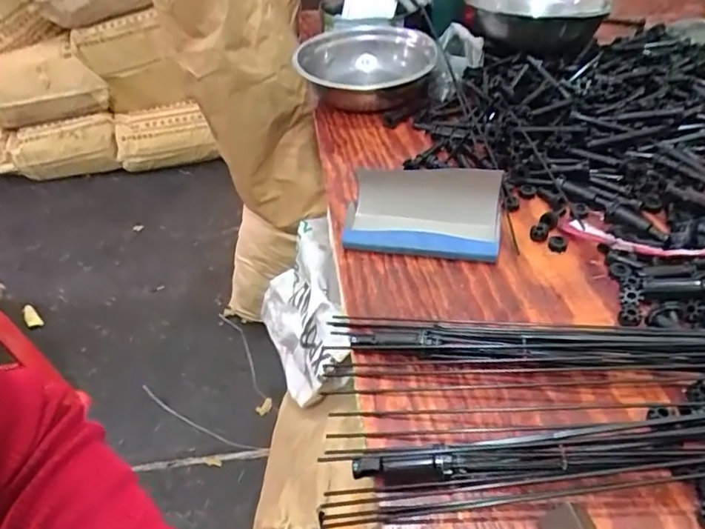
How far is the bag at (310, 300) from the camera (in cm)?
106.5
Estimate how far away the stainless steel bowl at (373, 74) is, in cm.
91.7
